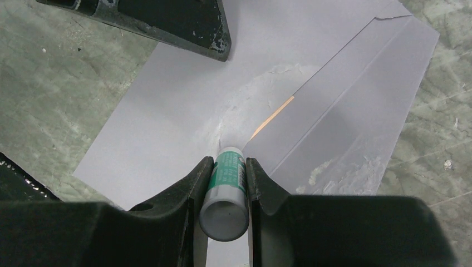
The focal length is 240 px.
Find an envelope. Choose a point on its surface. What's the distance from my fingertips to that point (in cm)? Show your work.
Where the fingertips would meet: pixel (230, 162), depth ≈ 14.9 cm
Envelope: pixel (197, 104), depth ≈ 15.8 cm
Forward = object depth − fingertip depth = 15.8 − 14.9 = 0.9 cm
Right of the fingertips ≈ -2.2 cm
Down from the fingertips ≈ -3.7 cm
Total distance = √(forward² + right² + down²) = √(0.9² + (-2.2)² + (-3.7)²) = 4.4 cm
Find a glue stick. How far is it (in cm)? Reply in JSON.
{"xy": [223, 212], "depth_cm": 9.5}
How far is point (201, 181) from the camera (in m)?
0.104
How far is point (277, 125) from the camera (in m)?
0.160
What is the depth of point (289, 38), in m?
0.146
